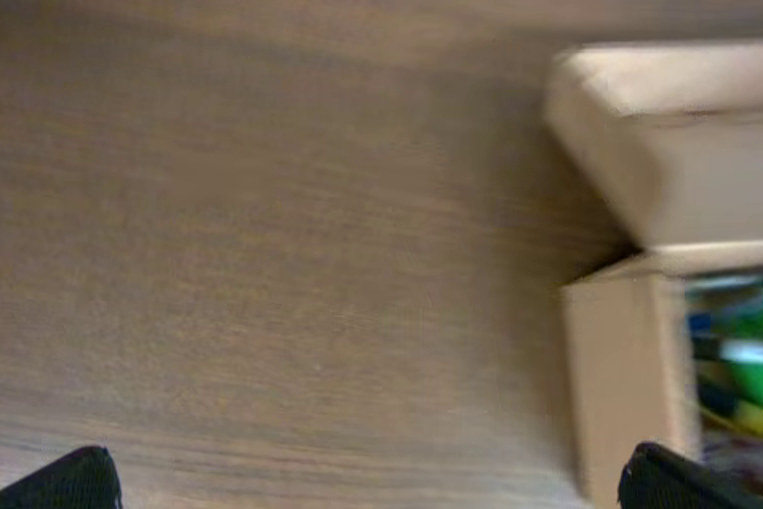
The distance from the fingertips to the box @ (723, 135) is 0.330 meters.
